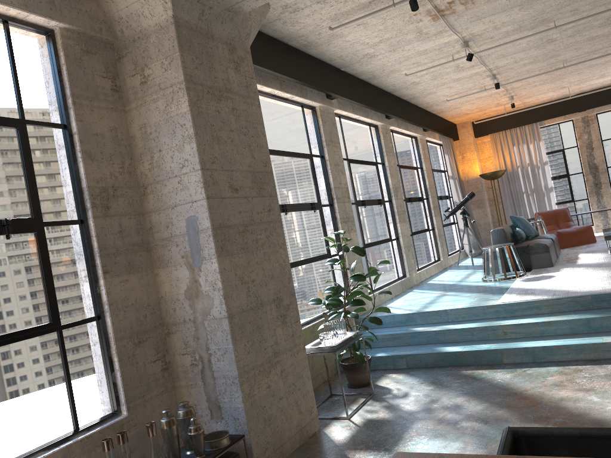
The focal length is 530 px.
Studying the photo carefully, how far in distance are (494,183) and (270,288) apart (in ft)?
34.7

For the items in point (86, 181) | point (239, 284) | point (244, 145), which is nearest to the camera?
point (86, 181)

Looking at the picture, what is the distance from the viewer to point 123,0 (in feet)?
11.8

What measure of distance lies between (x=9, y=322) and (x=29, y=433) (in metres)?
0.61

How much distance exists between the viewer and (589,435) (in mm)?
1701

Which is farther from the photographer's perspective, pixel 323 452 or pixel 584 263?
pixel 584 263

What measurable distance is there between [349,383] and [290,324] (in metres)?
1.42

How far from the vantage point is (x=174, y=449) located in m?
3.07

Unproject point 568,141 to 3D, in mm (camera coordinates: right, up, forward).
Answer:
(6182, 2065, 12416)

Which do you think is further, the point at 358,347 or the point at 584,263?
the point at 584,263

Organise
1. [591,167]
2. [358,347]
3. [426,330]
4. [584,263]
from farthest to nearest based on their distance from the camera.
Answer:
[591,167] → [584,263] → [426,330] → [358,347]

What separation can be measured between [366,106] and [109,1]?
15.1ft

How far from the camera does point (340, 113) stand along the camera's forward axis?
288 inches

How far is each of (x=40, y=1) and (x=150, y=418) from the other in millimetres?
2739

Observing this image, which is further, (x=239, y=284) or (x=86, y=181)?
(x=239, y=284)

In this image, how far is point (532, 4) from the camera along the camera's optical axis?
5.96 m

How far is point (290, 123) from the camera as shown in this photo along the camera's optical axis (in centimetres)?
611

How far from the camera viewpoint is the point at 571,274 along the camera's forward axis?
6738 mm

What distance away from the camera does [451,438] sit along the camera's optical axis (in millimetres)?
3597

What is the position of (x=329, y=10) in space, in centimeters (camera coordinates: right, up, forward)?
(23, 212, 513)

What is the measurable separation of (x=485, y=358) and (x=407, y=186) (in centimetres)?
491

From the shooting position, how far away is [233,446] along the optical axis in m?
3.29

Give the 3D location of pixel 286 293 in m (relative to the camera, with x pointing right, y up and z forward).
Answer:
(-0.15, -0.51, 4.17)
